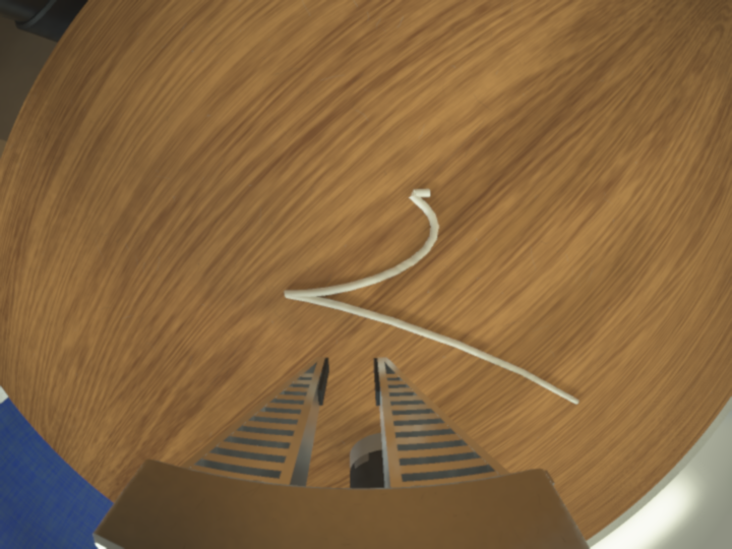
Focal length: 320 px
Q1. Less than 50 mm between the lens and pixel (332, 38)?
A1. No

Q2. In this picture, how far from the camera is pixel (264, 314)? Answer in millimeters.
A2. 157

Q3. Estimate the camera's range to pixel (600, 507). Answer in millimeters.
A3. 257

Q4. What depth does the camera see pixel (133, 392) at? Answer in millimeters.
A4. 170

